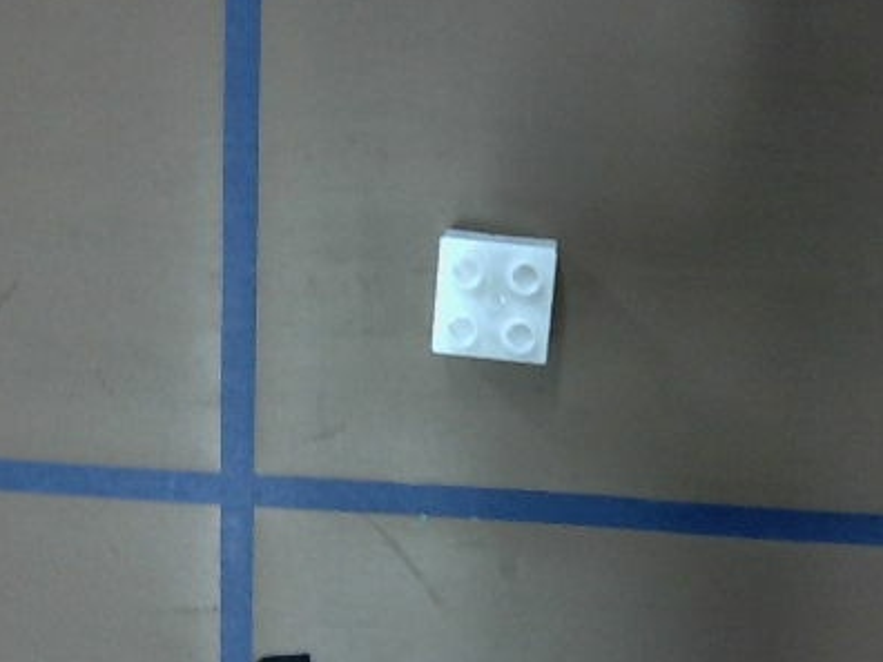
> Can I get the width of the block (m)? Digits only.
0.033
